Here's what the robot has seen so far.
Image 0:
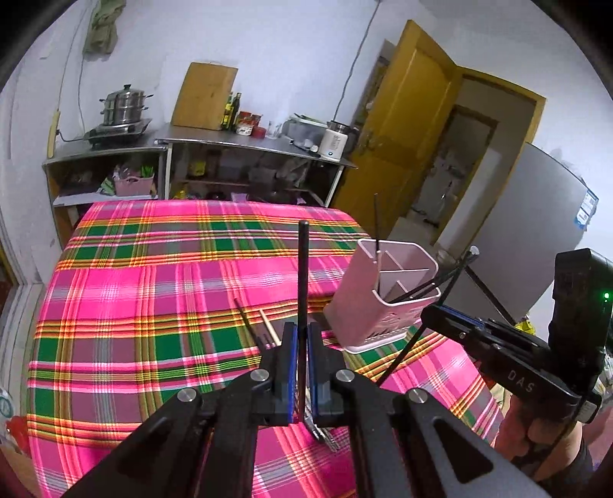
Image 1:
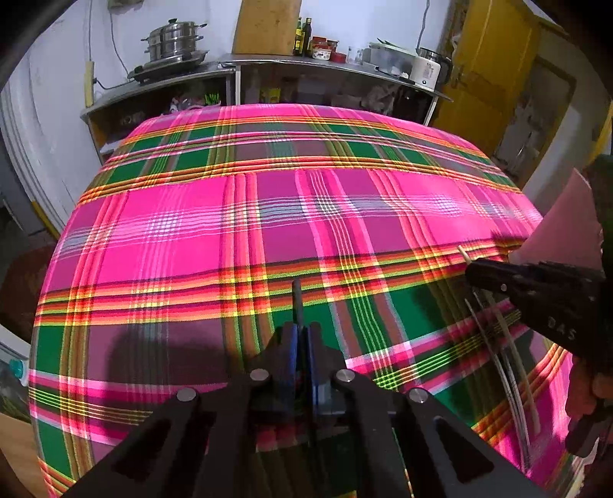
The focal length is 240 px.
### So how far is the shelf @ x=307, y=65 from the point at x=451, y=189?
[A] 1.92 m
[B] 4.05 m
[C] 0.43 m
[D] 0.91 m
D

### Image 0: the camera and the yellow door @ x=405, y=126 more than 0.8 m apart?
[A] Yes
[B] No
A

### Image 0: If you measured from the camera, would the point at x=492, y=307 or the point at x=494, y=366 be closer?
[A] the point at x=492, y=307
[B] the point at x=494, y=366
B

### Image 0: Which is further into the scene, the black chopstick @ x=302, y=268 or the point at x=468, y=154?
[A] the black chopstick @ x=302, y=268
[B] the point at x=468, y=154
B

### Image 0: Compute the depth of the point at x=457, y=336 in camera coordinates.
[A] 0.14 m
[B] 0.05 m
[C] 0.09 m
A

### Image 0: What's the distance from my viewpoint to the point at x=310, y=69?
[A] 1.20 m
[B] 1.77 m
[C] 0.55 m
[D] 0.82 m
A

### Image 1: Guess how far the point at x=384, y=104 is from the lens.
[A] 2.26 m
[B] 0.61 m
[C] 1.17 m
C

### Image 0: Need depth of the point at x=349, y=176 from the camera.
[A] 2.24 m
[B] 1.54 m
B

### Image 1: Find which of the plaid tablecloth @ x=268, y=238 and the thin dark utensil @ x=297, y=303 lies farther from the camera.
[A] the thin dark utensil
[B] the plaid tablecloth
B

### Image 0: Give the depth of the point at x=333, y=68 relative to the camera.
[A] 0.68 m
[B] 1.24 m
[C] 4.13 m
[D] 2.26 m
B

